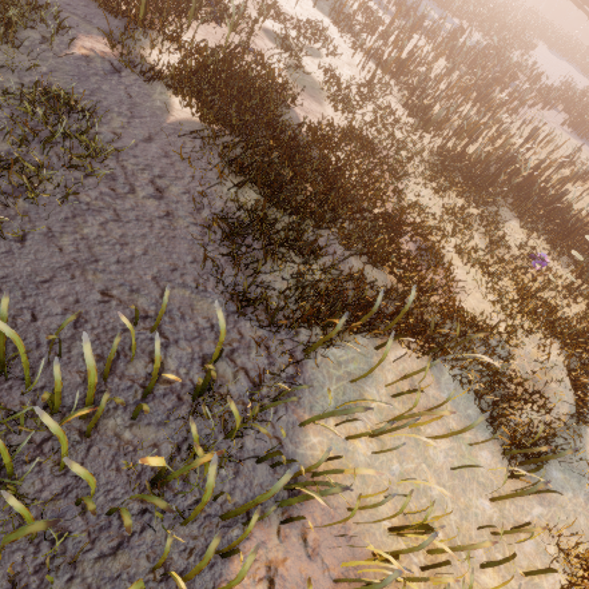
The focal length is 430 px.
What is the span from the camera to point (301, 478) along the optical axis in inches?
206

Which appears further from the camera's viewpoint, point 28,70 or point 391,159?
point 391,159

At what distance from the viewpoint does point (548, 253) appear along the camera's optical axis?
14750mm

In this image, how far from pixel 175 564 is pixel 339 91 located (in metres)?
13.5

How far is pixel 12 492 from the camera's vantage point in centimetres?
349

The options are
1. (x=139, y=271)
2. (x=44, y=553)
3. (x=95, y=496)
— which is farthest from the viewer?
(x=139, y=271)

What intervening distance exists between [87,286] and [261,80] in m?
8.52

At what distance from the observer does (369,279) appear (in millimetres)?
8582

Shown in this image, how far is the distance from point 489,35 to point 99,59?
29.7 metres

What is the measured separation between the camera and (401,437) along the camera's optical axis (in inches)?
268

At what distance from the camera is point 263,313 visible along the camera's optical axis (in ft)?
21.4

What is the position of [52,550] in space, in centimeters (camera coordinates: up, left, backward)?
(-223, 210, -349)

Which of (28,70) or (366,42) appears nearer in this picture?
(28,70)

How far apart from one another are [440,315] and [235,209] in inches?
187

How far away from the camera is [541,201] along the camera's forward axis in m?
16.1

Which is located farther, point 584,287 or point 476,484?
point 584,287

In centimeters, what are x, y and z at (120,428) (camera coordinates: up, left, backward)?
(-144, 186, -444)

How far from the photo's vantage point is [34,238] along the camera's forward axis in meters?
5.56

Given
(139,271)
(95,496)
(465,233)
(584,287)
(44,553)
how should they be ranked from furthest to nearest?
(584,287)
(465,233)
(139,271)
(95,496)
(44,553)

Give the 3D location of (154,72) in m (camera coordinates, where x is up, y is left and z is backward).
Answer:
(4.45, 2.86, -9.22)

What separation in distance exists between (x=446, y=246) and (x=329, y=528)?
858cm

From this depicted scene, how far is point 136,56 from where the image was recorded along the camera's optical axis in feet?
31.4

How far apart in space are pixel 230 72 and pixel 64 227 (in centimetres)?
667
